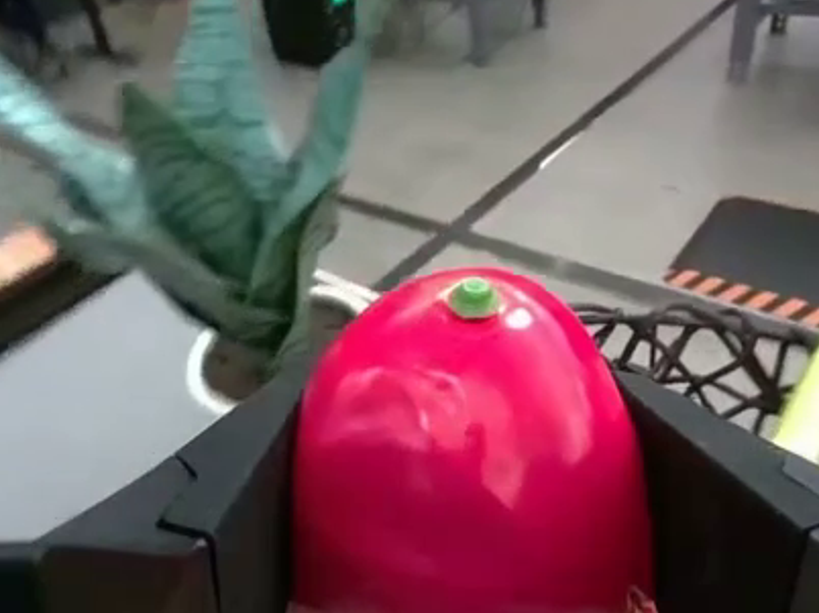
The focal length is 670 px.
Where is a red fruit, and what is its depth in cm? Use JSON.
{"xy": [471, 526], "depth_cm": 7.5}
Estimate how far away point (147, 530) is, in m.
0.060
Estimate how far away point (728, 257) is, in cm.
174.5
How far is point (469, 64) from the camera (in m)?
3.111
